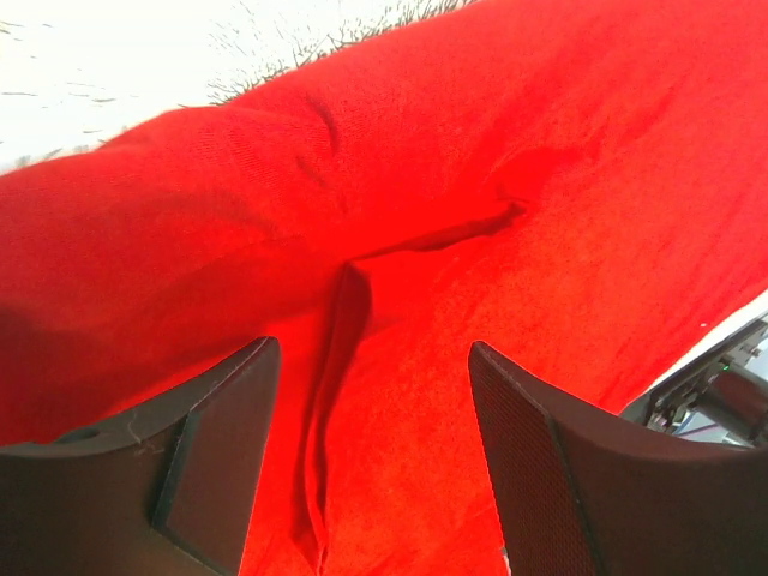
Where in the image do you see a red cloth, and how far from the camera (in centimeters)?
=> [396, 276], 17.8 centimetres
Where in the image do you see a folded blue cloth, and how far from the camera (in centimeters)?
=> I can't find the folded blue cloth in this picture.
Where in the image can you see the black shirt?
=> The camera can't see the black shirt from here.
